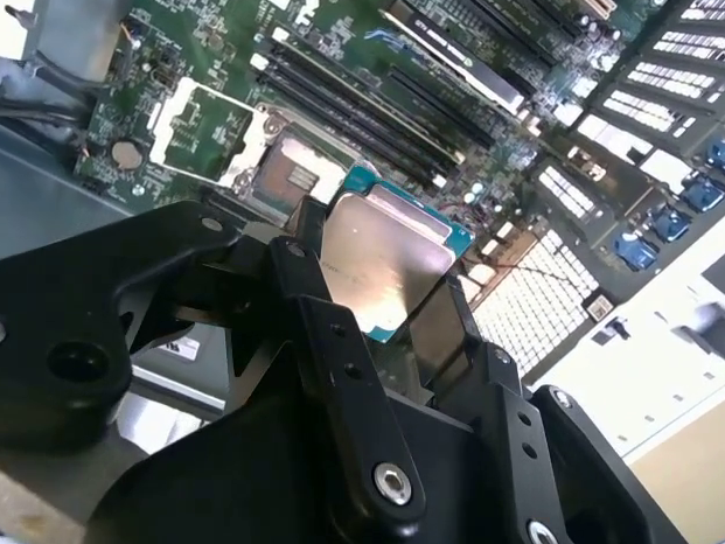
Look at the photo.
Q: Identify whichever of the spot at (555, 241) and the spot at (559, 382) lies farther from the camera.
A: spot at (555, 241)
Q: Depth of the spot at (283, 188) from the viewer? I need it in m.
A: 0.35
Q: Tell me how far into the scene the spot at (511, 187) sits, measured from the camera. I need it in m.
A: 0.35
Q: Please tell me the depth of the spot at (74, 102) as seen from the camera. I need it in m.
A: 0.33
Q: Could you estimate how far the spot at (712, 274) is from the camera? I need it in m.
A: 0.34
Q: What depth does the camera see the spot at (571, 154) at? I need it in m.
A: 0.30
